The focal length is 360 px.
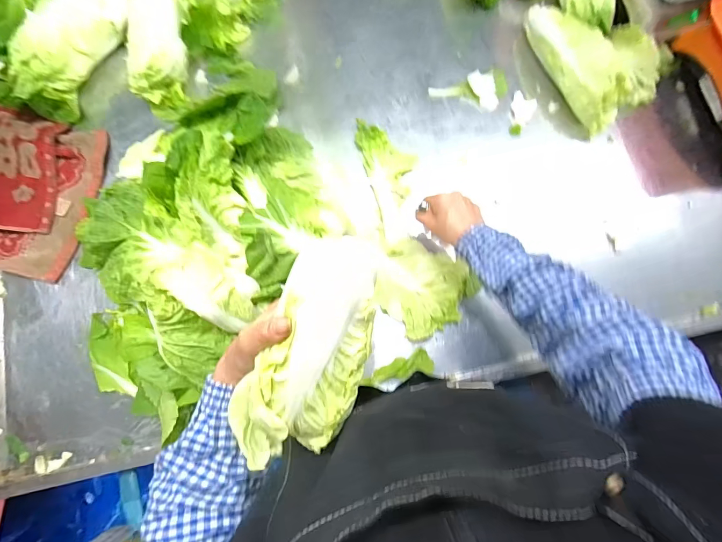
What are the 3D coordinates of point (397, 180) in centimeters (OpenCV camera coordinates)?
(5.6, -13.8, 55.1)

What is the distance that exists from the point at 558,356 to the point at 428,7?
60.1cm

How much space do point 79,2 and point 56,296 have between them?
16.32 inches

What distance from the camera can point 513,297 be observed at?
1.278ft

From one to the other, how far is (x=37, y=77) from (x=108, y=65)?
0.331 ft

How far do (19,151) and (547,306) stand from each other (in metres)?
0.70

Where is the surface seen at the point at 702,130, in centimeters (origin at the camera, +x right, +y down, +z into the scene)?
(41.6, -17.0, 42.8)

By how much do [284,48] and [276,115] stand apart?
120 mm

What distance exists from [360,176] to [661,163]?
41.9 cm

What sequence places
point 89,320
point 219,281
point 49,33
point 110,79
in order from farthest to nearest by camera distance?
1. point 110,79
2. point 49,33
3. point 89,320
4. point 219,281

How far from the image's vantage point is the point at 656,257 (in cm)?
43.6

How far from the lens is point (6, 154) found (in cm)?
51.3

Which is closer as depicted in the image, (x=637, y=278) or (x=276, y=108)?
(x=637, y=278)

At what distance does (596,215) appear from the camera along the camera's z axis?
0.50m

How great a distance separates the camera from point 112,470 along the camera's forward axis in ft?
1.47

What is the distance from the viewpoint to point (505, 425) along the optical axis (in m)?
0.23

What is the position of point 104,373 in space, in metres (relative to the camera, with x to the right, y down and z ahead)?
(-0.316, 0.127, 0.456)

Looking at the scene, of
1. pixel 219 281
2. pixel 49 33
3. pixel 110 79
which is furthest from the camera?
pixel 110 79

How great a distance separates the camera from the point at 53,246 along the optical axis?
49.0 centimetres

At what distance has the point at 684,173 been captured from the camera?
1.492 feet

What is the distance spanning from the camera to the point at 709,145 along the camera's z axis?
1.386 feet

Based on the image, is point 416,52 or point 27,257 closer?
point 27,257
